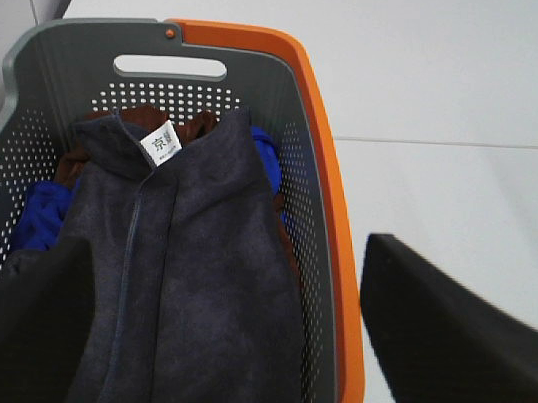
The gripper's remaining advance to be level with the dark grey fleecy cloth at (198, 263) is 25.7cm.
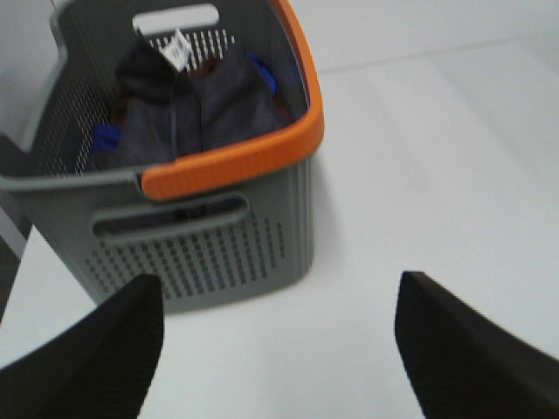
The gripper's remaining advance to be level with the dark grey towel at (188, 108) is 41.9cm.
